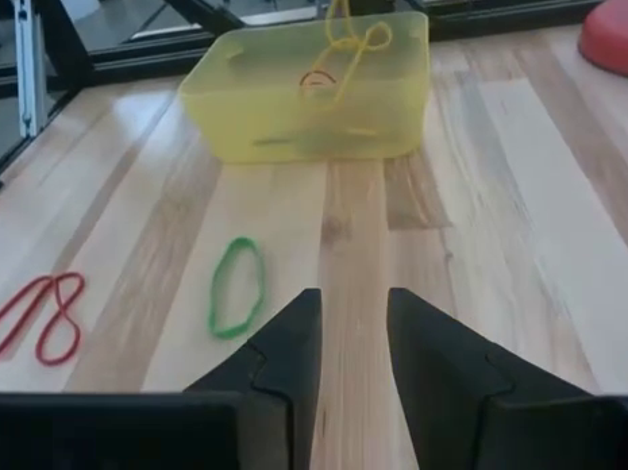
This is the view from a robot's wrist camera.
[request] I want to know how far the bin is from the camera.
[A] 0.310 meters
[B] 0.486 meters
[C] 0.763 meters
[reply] [A] 0.310 meters
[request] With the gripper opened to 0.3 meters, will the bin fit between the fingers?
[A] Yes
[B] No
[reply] [A] Yes
